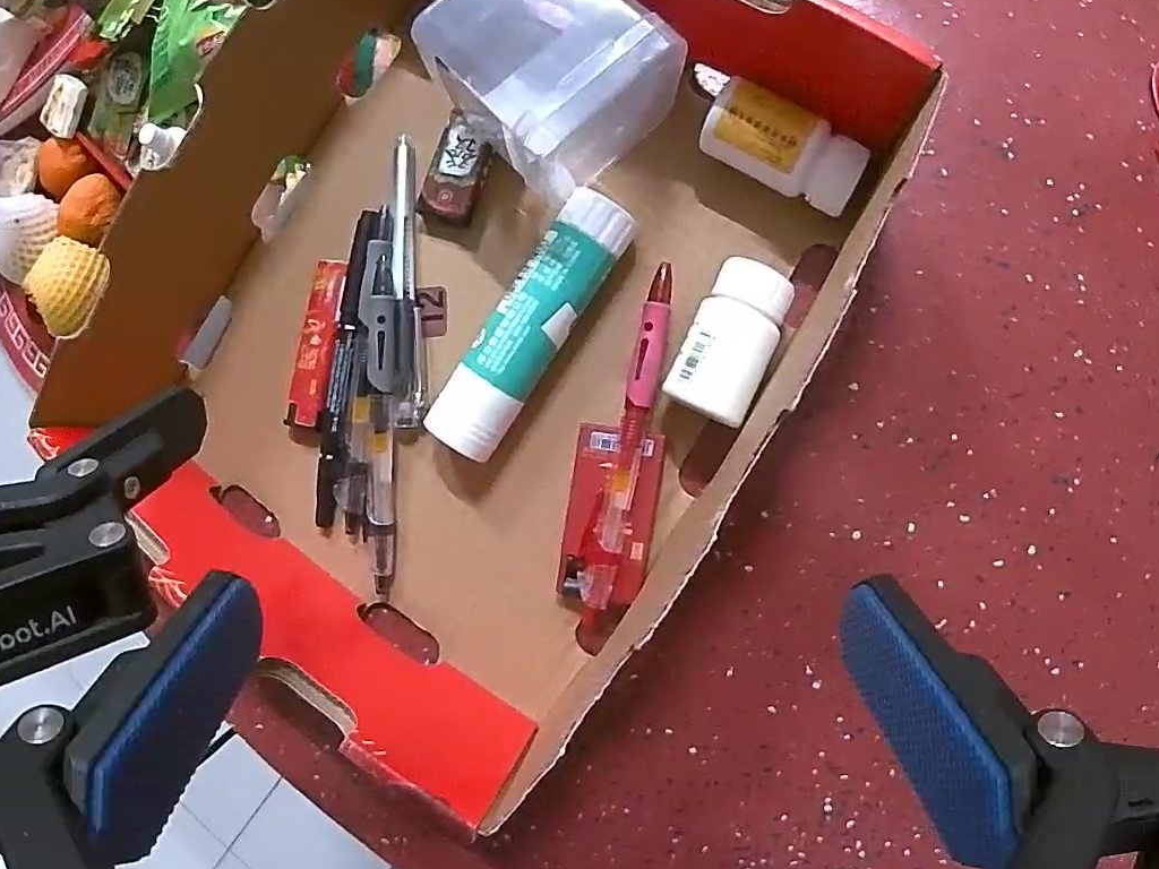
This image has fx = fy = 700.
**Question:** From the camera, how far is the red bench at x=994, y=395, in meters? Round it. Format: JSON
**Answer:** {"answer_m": 0.25}

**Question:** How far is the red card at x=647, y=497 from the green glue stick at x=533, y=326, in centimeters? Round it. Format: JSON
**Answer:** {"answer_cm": 8}

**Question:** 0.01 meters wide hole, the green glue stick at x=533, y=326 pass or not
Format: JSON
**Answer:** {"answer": false}

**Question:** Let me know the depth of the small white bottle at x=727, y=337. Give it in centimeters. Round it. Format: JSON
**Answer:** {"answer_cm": 24}

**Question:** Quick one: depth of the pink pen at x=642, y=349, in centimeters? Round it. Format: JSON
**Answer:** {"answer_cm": 26}

